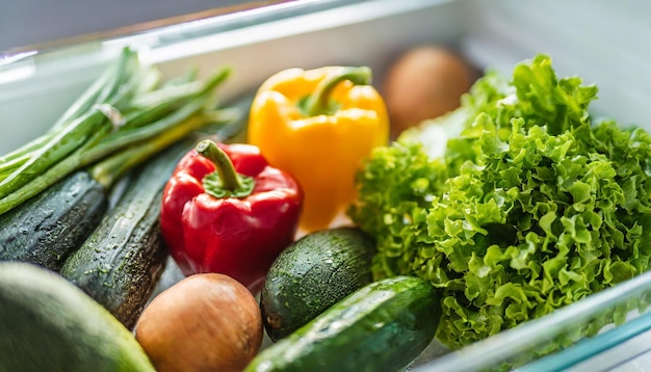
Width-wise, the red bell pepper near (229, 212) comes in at 3.1 in.
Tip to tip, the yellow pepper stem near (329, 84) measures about 1.9 in.
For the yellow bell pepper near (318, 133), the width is 3.4 in.
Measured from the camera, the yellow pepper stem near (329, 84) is 28.3 in away.
